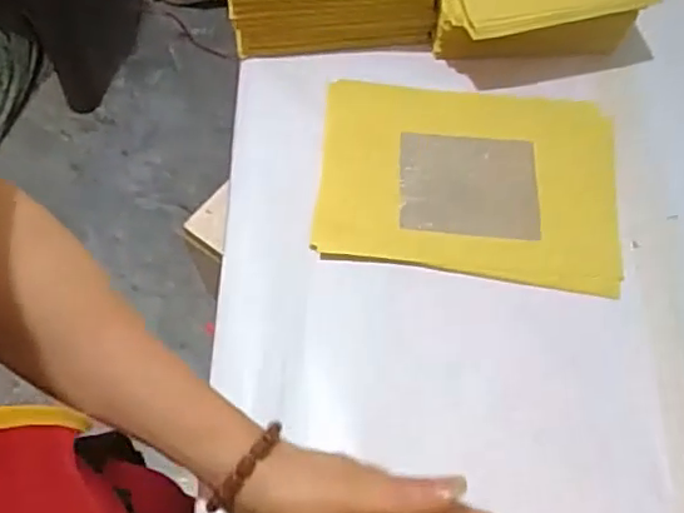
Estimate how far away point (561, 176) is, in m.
0.526
